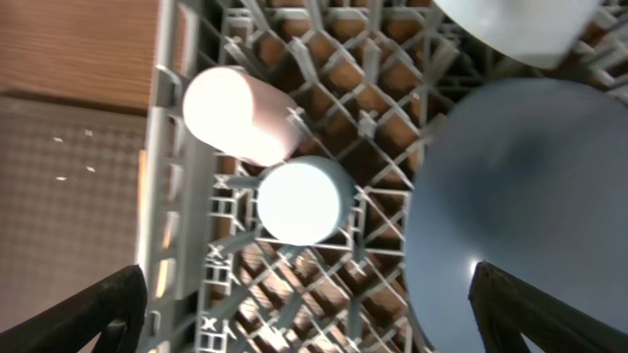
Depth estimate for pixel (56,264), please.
36 cm
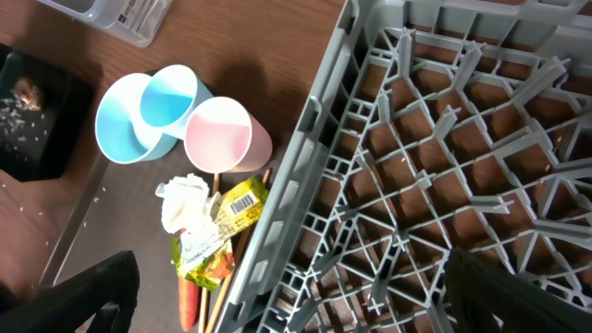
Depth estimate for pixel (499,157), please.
27 cm
